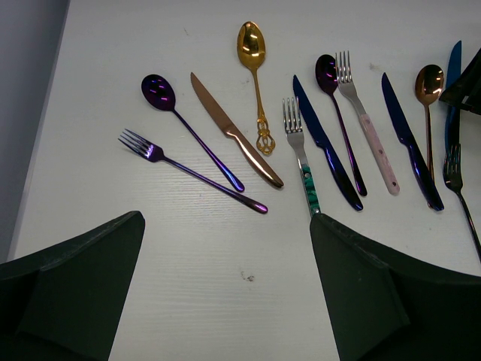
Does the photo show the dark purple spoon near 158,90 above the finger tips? Yes
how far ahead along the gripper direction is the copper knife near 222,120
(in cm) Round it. 24
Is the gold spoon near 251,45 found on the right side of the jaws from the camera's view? Yes
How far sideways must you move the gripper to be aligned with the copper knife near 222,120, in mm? left: 16
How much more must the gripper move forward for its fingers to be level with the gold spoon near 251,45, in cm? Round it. 34
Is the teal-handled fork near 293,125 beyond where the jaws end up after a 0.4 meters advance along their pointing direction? No
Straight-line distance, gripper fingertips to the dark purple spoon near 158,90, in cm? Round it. 31
